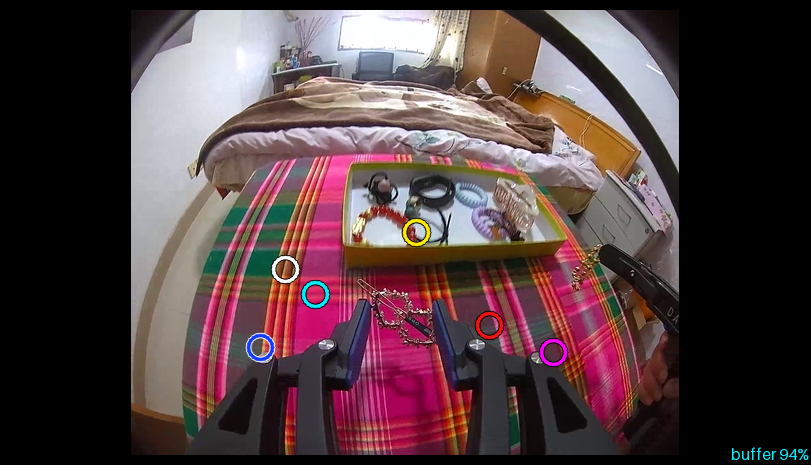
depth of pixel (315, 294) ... 0.18 metres
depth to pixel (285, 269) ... 0.19 metres
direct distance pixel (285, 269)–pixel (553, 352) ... 0.29 metres
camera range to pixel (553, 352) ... 0.16 metres
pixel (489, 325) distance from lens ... 0.18 metres
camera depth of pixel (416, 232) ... 0.23 metres
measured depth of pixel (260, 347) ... 0.13 metres
